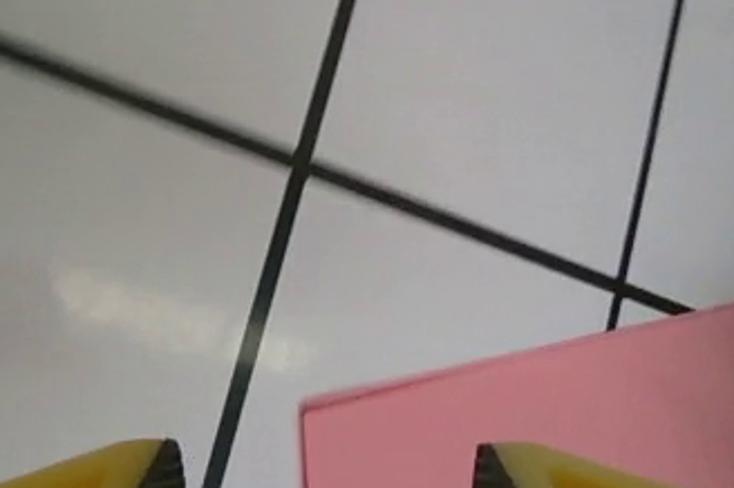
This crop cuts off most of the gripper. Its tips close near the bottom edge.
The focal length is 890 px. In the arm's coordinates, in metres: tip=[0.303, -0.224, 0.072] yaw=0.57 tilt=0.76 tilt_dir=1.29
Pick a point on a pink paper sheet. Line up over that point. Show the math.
Pink paper sheet: at (694, 401)
Spot straight below the gripper: (98, 367)
Offset right in the picture ≈ 0.167 m
Offset up in the picture ≈ -0.031 m
Picture right, in the arm's axes = (cos(yaw), sin(yaw)) = (cos(0.57), sin(0.57)) = (0.842, 0.540)
Picture up, in the arm's axes = (-sin(yaw), cos(yaw)) = (-0.540, 0.842)
Move = offset right × picture right + offset up × picture up = 0.167 × (0.842, 0.540) + (-0.031) × (-0.540, 0.842) = (0.157, 0.064) m
Goal = tip + move = (0.303, -0.224) + (0.157, 0.064) = (0.460, -0.160) m
Distance to move = √(0.157² + 0.064²) = 0.170 m
Lined up before the move (within 0.02 m)? 0.170 ≥ 0.02, so no
